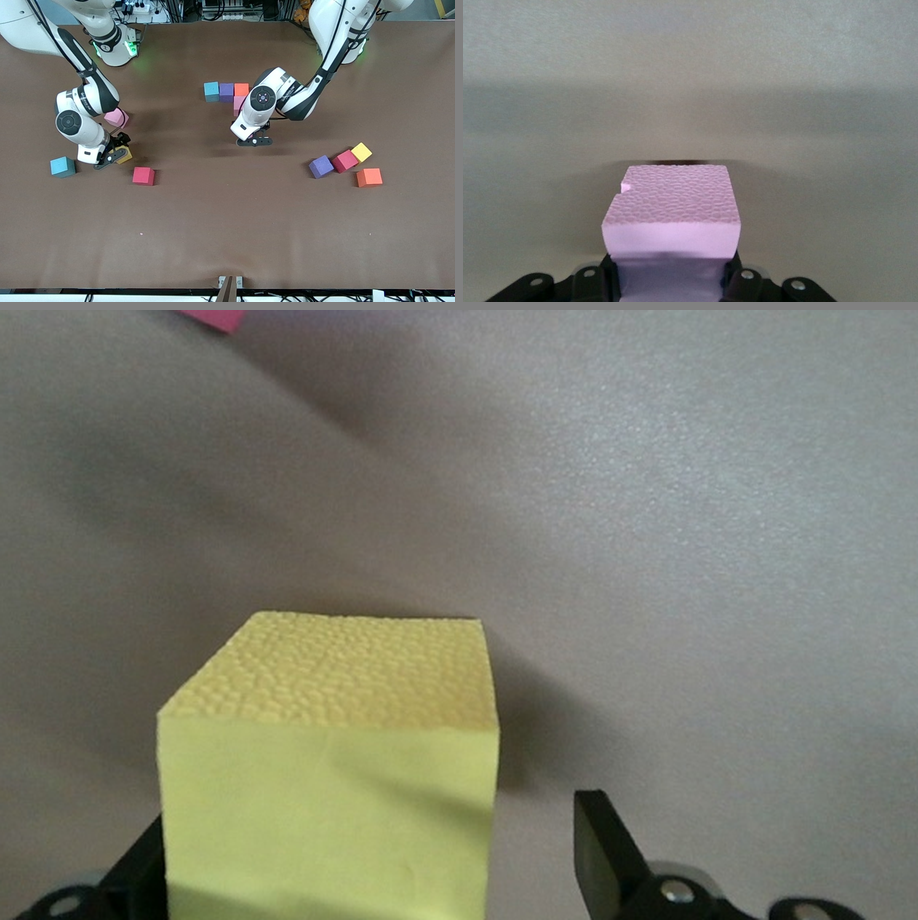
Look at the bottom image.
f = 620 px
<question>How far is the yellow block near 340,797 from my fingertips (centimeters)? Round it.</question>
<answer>6 centimeters, roughly.</answer>
